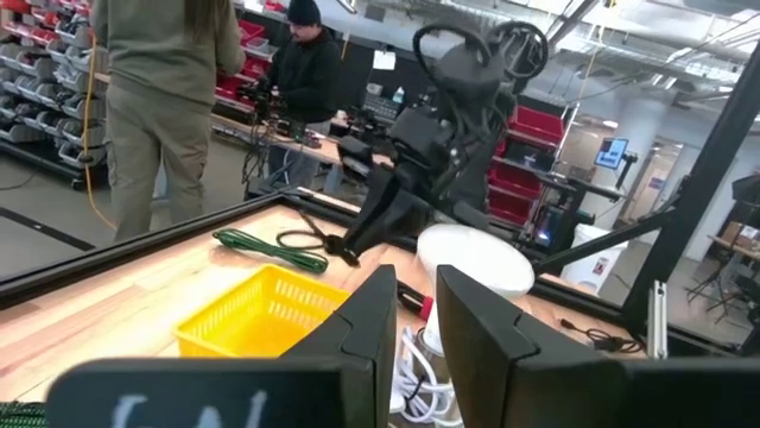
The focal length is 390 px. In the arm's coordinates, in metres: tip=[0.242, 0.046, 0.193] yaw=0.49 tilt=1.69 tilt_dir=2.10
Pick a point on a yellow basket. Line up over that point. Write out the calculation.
Yellow basket: at (252, 325)
Spot straight below the gripper: below the image
Gap right in the image: about -0.090 m
Gap up in the image: about 0.251 m
Image right, in the arm's axes = (cos(yaw), sin(yaw)) = (cos(0.49), sin(0.49)) = (0.882, 0.471)
Image up, in the arm's axes = (-sin(yaw), cos(yaw)) = (-0.471, 0.882)
Move = gap right * image right + gap up * image up = -0.090 * (0.882, 0.471) + 0.251 * (-0.471, 0.882) = (-0.198, 0.179) m
Goal = tip + move = (0.242, 0.046) + (-0.198, 0.179) = (0.044, 0.225) m
Length of the move = sqrt((-0.198)^2 + 0.179^2) = 0.267 m
Lined up before the move (within 0.02 m)? 0.267 >= 0.02, so no
